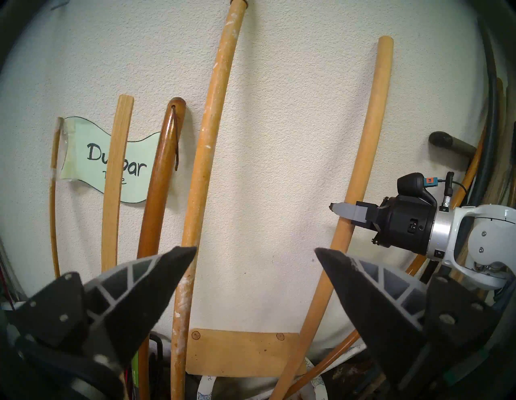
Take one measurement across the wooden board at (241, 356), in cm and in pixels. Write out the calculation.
Real span ≈ 13.3 cm
Endpoints: (241, 377), (243, 331)
Span in the image = √((243 - 241)² + (377 - 331)²) = 46 px
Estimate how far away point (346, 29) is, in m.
0.304
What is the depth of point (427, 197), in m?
0.248
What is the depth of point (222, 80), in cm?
24.9
